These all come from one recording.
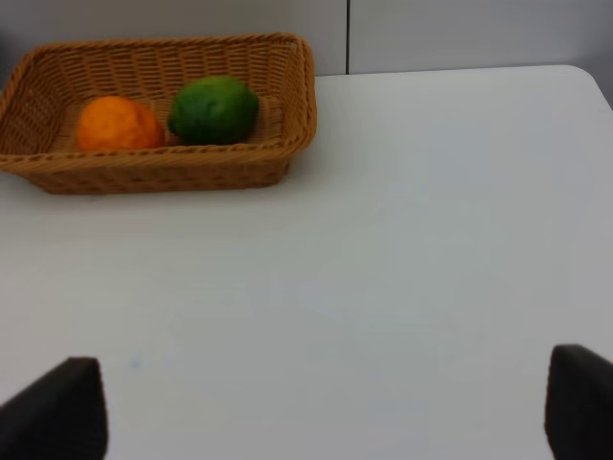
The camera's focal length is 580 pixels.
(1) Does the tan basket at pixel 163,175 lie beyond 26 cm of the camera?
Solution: yes
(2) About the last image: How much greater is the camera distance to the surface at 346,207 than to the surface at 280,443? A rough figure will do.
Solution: approx. 15 cm
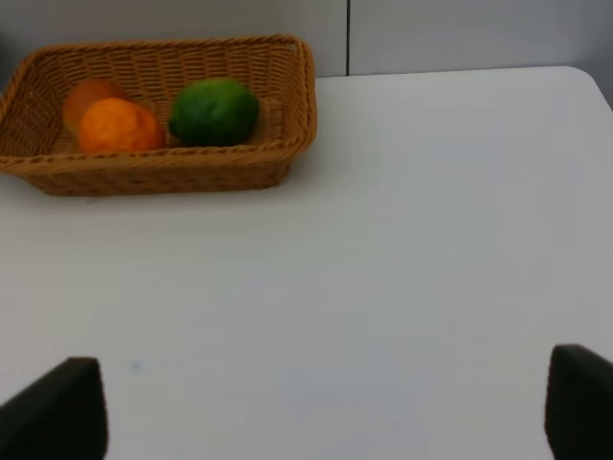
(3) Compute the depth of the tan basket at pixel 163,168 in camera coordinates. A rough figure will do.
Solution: approx. 49 cm
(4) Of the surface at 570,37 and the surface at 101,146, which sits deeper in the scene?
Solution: the surface at 570,37
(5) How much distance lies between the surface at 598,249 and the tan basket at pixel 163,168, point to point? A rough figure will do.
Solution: approx. 37 cm
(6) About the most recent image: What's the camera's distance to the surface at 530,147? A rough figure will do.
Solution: approx. 59 cm
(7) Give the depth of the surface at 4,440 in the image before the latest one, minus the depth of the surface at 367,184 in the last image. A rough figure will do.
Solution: -47 cm
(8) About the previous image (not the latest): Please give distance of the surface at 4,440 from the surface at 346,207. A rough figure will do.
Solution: approx. 46 cm
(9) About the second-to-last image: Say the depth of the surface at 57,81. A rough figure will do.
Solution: approx. 63 cm
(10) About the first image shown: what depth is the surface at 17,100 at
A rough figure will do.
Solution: approx. 57 cm
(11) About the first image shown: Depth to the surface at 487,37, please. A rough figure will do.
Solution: approx. 66 cm
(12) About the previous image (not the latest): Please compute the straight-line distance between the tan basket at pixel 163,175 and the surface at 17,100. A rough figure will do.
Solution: approx. 18 cm
